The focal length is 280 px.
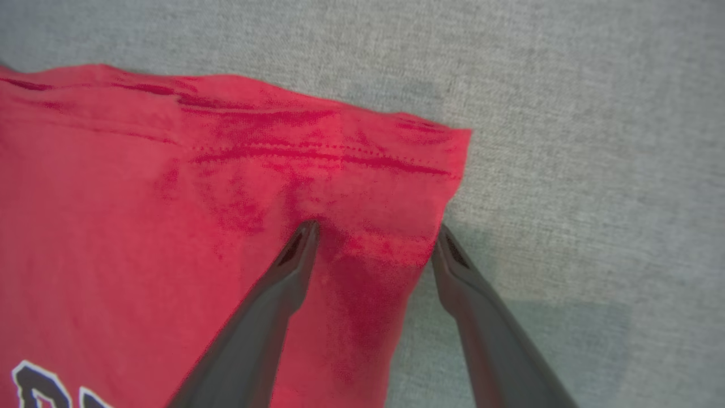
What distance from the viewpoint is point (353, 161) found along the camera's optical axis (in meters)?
0.097

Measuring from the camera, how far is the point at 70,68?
0.341ft

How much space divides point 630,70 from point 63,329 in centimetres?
24.8

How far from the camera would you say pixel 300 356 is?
0.111m

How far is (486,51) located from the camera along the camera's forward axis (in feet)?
0.317

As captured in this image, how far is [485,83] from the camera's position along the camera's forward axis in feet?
0.318

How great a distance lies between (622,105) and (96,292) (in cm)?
21.6

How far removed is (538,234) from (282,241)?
9.5 cm

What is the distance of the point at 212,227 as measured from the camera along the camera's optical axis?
10.8cm

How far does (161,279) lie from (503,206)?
13.5 cm

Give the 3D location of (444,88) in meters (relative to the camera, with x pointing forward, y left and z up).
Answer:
(0.098, -0.029, 0.041)

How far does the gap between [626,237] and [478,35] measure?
91mm

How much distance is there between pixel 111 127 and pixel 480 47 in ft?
0.466

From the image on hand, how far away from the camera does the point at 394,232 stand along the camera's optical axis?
0.100 meters

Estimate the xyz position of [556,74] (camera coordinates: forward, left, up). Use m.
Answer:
(0.096, -0.069, 0.045)

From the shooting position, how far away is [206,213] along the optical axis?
10.7cm

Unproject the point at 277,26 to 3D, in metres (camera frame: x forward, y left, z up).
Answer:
(0.100, 0.031, 0.064)

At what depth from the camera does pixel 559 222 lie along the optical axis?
0.099 metres
